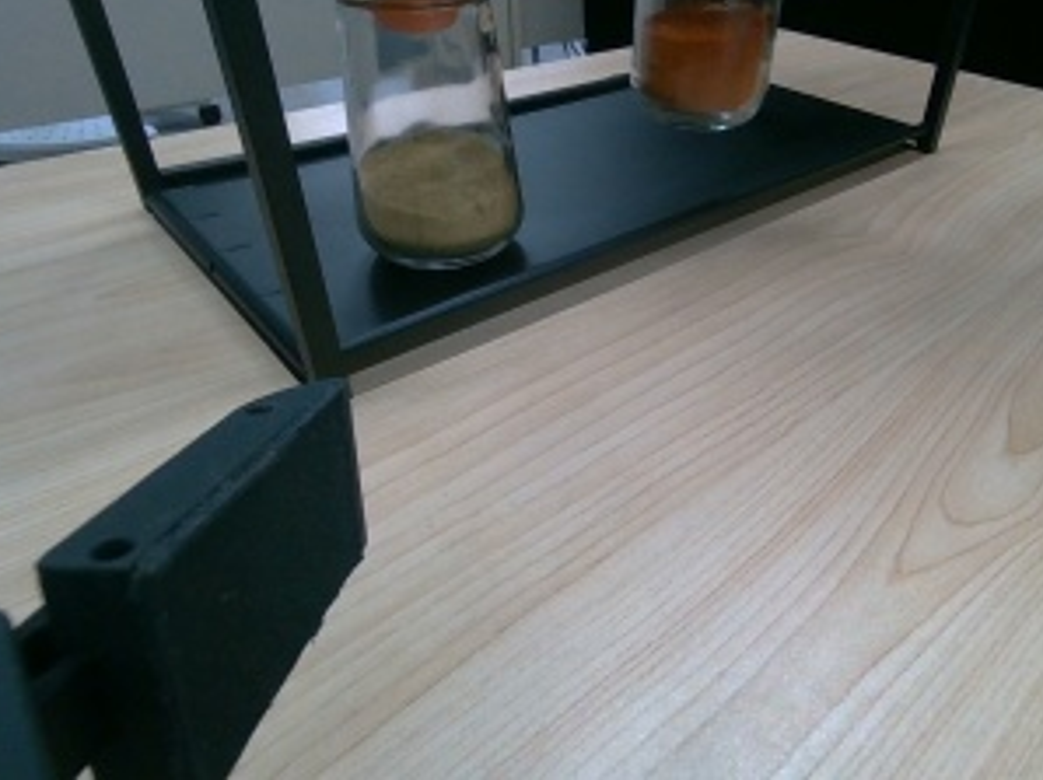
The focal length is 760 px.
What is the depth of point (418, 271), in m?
0.33
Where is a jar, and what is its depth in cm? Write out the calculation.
Pixel: (421, 71)
Edges: (346, 110), (503, 90)
Size in pixels = √((503 − 346)² + (110 − 90)²) = 158 px
Physical size ≈ 6.1 cm
Depth = focal length × physical size / size in pixels = 760 × 6.1 / 158 = 29.3 cm
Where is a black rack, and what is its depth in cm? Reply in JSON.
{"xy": [631, 183], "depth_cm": 41.2}
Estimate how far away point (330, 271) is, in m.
0.33
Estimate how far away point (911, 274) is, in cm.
36.3
